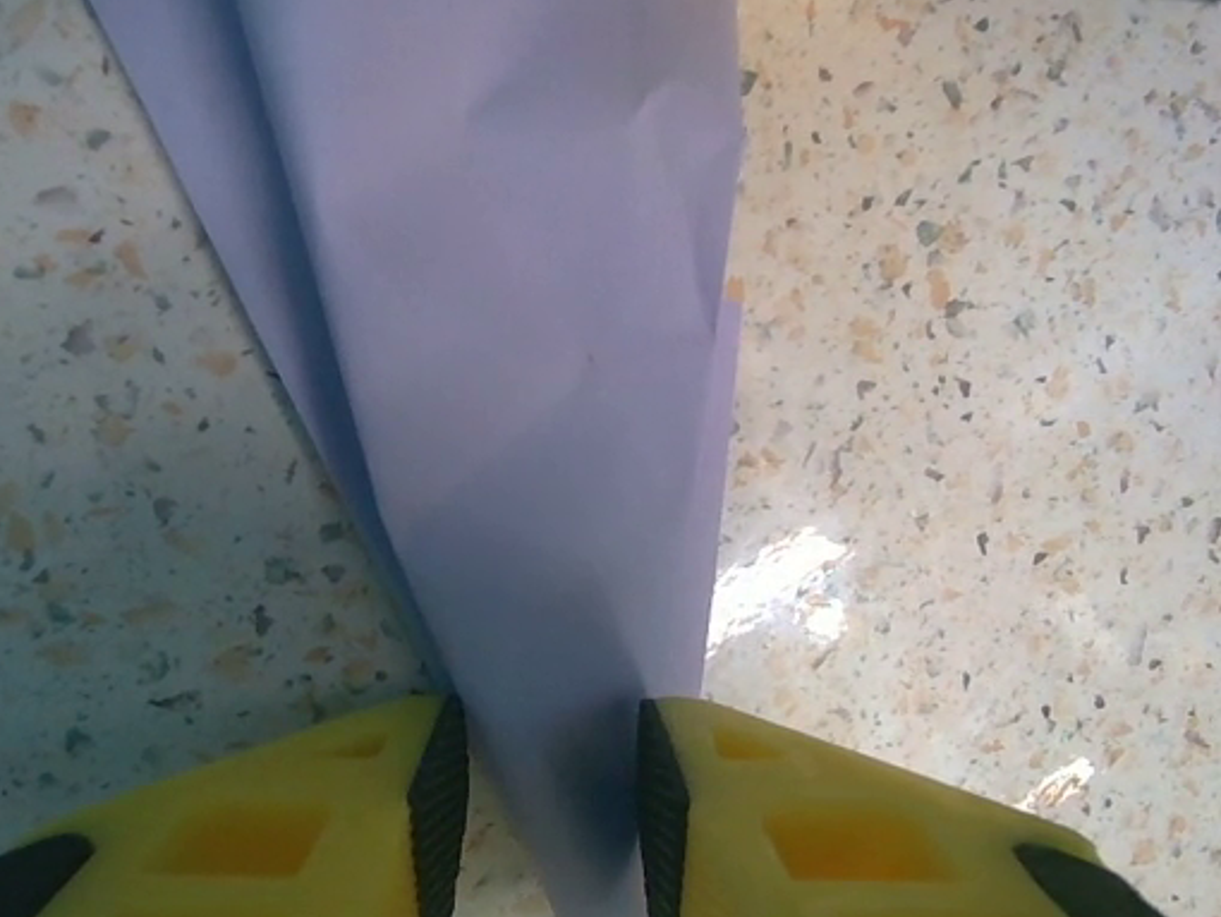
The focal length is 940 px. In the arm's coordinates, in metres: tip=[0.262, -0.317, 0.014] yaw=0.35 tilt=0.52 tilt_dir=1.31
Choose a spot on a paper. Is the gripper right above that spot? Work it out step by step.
Paper: at (448, 132)
Spot straight below the gripper: (540, 731)
Error right in the image ~ -0.010 m
Error up in the image ~ 0.060 m
Image right, in the arm's axes = (cos(yaw), sin(yaw)) = (cos(0.35), sin(0.35)) = (0.939, 0.343)
Image up, in the arm's axes = (-sin(yaw), cos(yaw)) = (-0.343, 0.939)
Move = error right * image right + error up * image up = -0.010 * (0.939, 0.343) + 0.060 * (-0.343, 0.939) = (-0.030, 0.053) m
Goal = tip + move = (0.262, -0.317) + (-0.030, 0.053) = (0.232, -0.264) m
Length of the move = sqrt((-0.030)**2 + 0.053**2) = 0.061 m
Lined up (within 0.02 m)? 0.061 >= 0.02, so no
